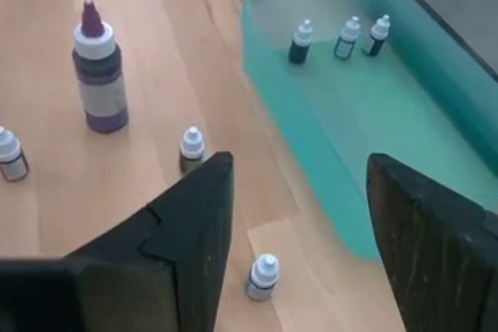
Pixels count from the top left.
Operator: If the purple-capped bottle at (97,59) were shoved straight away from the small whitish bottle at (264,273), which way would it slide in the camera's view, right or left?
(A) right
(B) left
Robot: B
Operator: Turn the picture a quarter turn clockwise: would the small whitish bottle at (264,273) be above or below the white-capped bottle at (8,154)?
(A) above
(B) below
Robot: B
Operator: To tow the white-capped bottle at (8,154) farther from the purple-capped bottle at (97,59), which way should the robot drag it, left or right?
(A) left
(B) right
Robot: A
